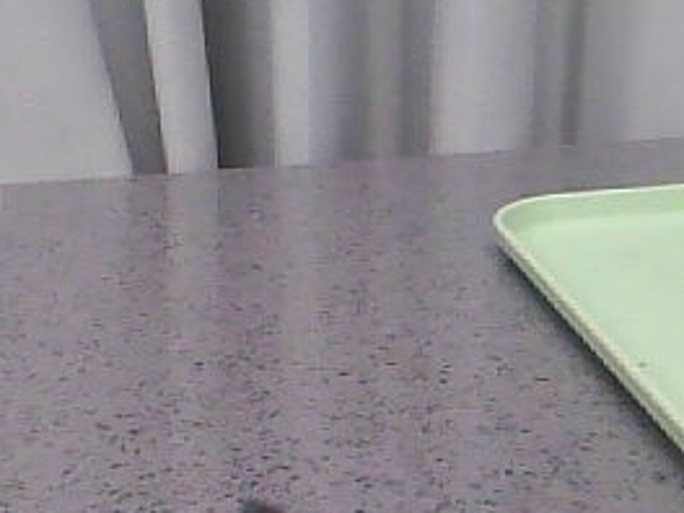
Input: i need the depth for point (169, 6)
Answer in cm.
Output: 61.7
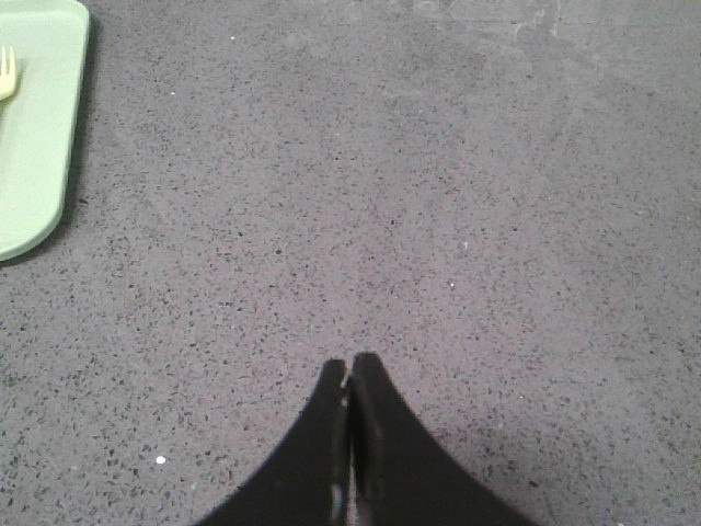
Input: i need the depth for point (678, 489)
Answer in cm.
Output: 25.0
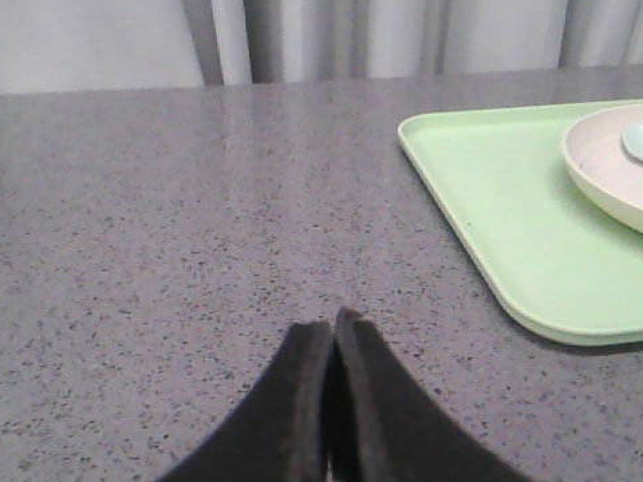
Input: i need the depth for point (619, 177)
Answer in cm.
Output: 42.3
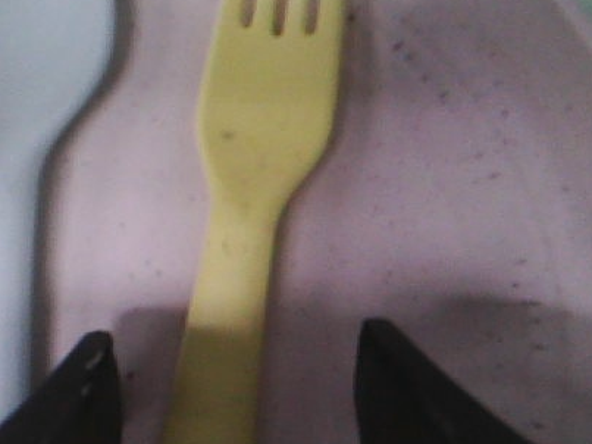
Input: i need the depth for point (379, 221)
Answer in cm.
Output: 14.1
